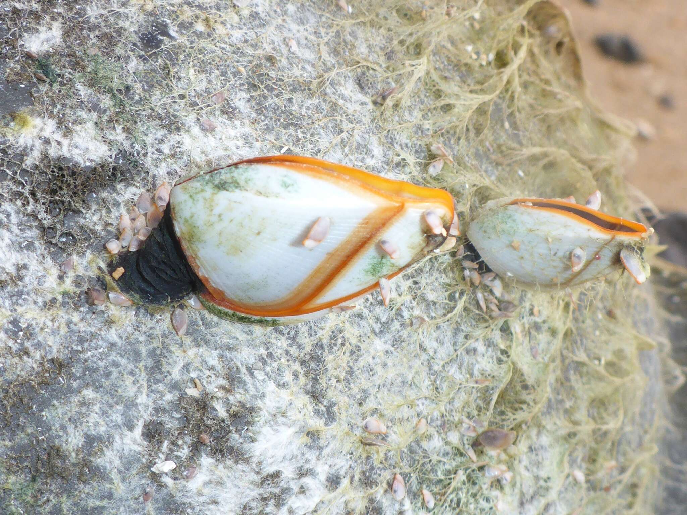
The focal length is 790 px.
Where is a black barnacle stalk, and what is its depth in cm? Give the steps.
Location: (157, 268)
Endpoints: (149, 303), (170, 209)
Apparent size = sqrt((170 - 149)^2 + (303 - 209)^2) = 96 px
Physical size: about 1.3 cm
Depth = focal length * physical size / apparent size = 790 * 1.3 / 96 = 10.7 cm
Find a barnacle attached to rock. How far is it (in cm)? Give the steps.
Location: (281, 238)
Endpoints: (113, 249), (457, 222)
Apparent size = sqrt((457 - 113)^2 + (249 - 222)^2) = 345 px
Physical size: about 4.2 cm
Depth = focal length * physical size / apparent size = 790 * 4.2 / 345 = 9.6 cm
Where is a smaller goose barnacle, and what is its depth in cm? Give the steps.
Location: (557, 241)
Endpoints: (468, 235), (644, 248)
Apparent size = sqrt((644 - 468)^2 + (248 - 235)^2) = 176 px
Physical size: about 2.7 cm
Depth = focal length * physical size / apparent size = 790 * 2.7 / 176 = 12.1 cm
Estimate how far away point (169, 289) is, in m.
0.107
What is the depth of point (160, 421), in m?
0.110
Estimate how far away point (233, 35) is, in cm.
11.9
